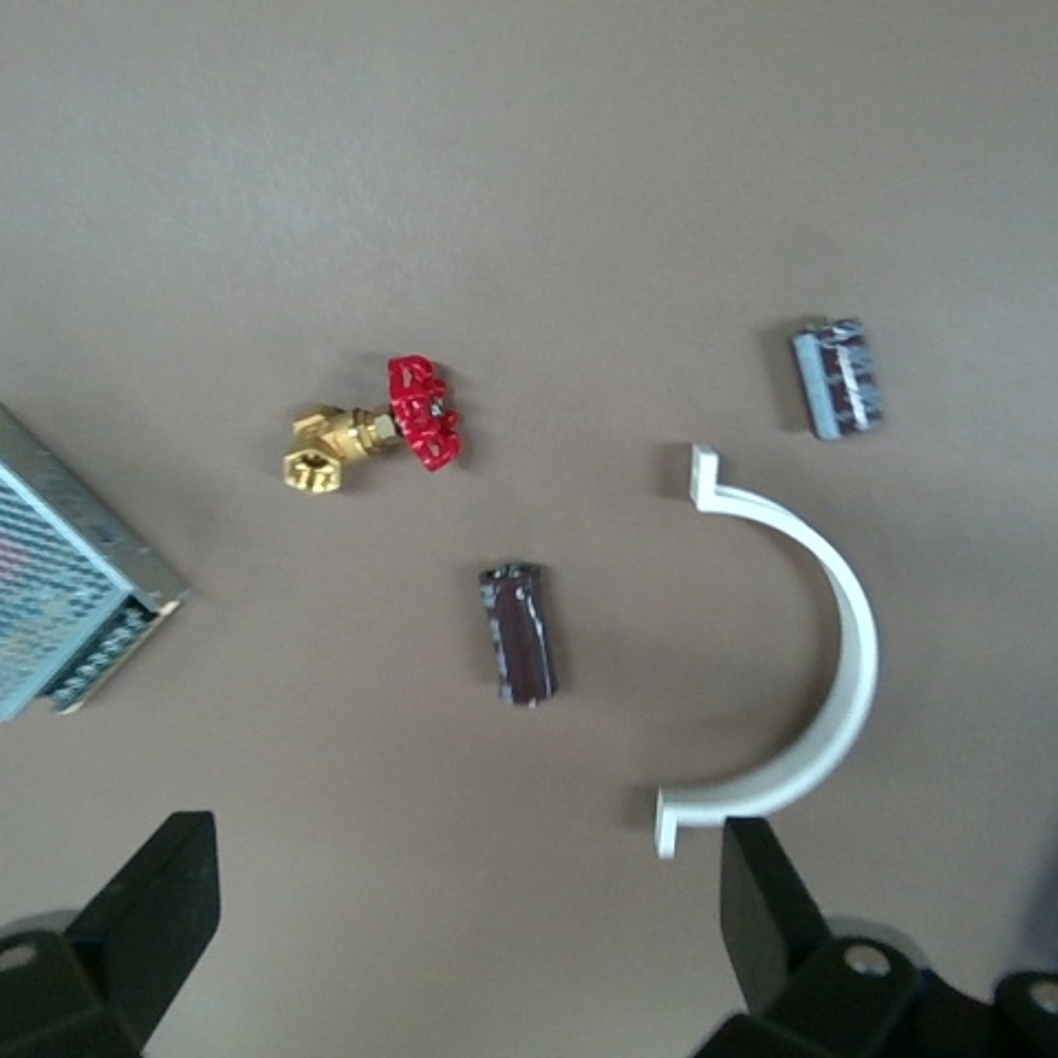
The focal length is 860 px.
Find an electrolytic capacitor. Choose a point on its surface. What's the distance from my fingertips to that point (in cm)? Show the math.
Where the fingertips would meet: at (469, 861), depth: about 16.4 cm
Electrolytic capacitor: at (523, 631), depth: about 40.0 cm
Ahead = object depth - fingertip depth = 40.0 - 16.4 = 23.6 cm
Right of the fingertips: about 1.1 cm
Down from the fingertips: about -1.9 cm
Straight-line distance = sqrt(ahead^2 + right^2 + down^2) = sqrt(23.6^2 + 1.1^2 + (-1.9)^2) = 23.7 cm
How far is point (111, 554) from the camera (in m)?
0.390
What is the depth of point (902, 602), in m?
0.410
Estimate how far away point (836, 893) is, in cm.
44.8
